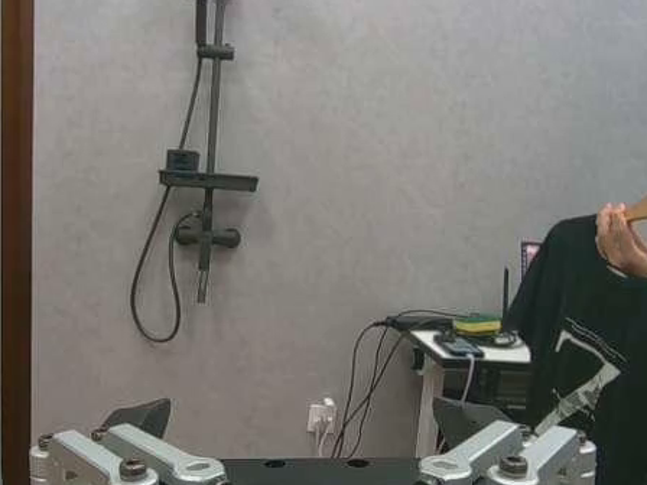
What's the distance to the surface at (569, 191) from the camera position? The depth is 73.8 in.
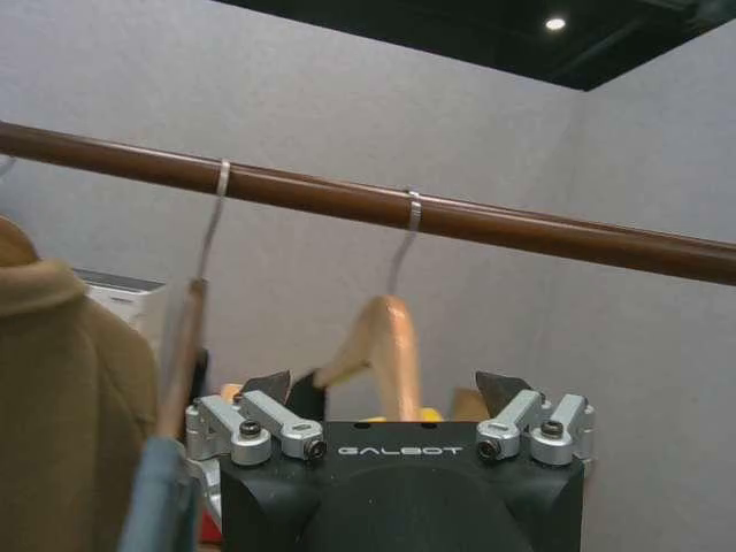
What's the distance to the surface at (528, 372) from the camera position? The depth is 81.5 in.
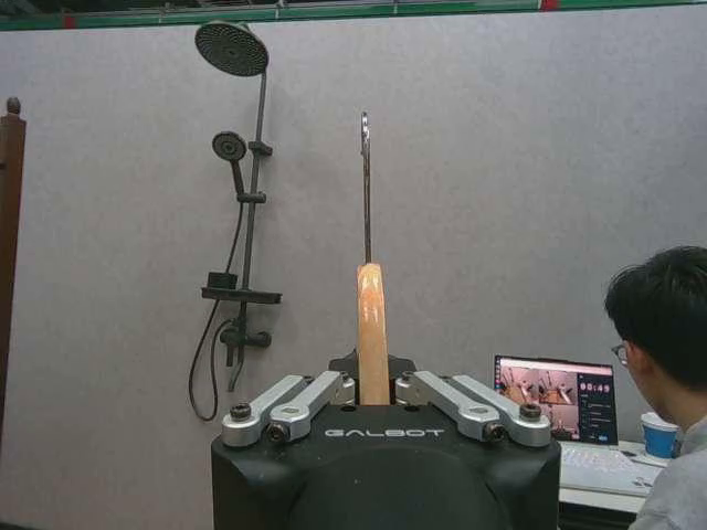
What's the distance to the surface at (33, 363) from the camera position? The depth is 72.8 in.
